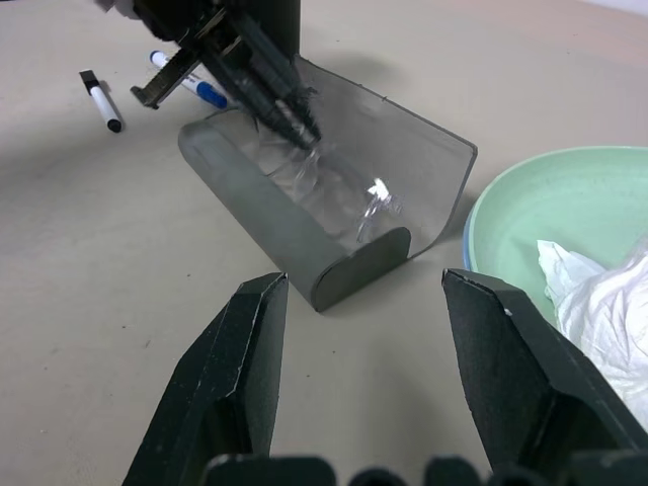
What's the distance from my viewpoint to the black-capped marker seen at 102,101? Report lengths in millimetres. 293
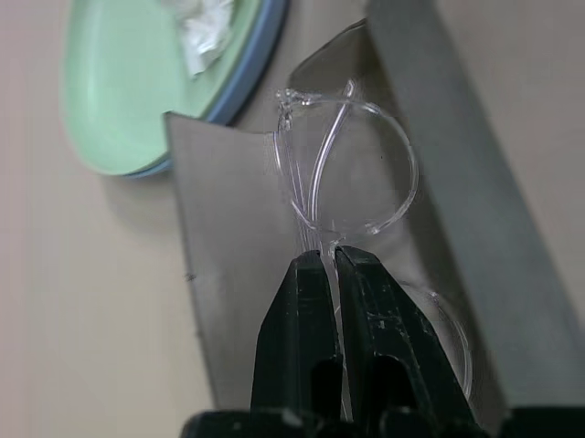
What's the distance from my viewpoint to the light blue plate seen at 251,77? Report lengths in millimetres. 161
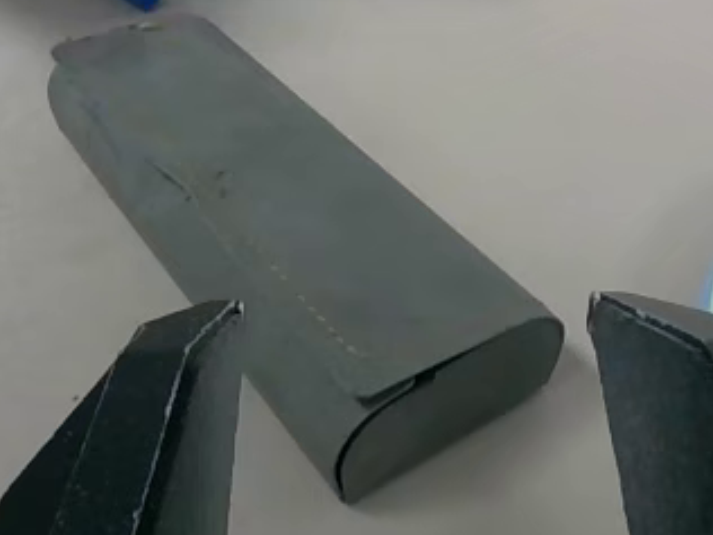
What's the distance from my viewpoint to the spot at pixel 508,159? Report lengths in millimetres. 249
